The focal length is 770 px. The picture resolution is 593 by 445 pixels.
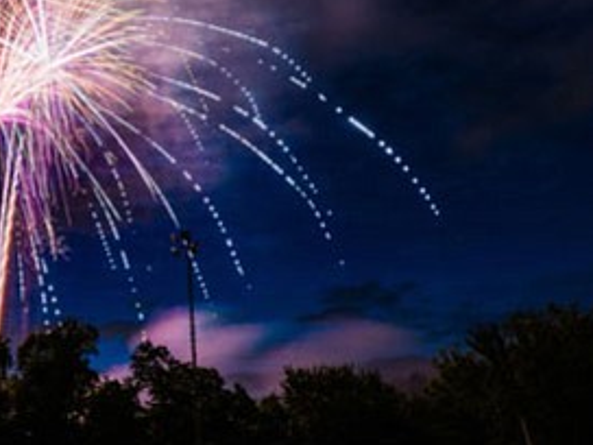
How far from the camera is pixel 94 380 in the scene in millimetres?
54797

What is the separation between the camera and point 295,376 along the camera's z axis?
224ft

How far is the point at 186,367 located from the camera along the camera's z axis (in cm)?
5673

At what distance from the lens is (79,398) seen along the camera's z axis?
53.3m

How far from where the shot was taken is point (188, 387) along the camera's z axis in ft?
181

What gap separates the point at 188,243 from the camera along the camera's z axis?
120ft
